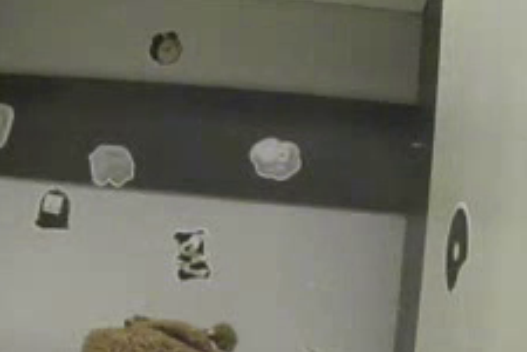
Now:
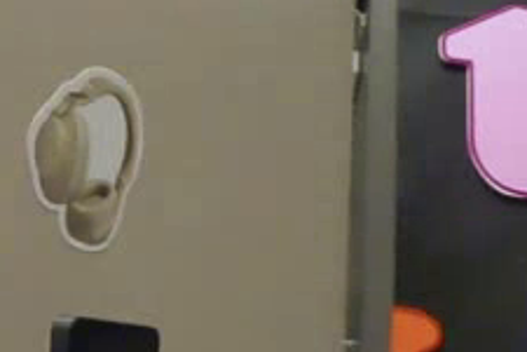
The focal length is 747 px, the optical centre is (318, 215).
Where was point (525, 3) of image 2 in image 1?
out of view
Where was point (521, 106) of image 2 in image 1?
out of view
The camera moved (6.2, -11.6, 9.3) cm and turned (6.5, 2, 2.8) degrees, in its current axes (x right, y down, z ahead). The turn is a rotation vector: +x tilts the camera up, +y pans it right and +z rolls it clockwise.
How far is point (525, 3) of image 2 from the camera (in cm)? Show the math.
Same point in image 1: out of view, so can't triangulate
Estimated depth ≈ 94.2 cm
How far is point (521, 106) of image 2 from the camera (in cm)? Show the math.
Same point in image 1: out of view, so can't triangulate
Estimated depth ≈ 89.7 cm
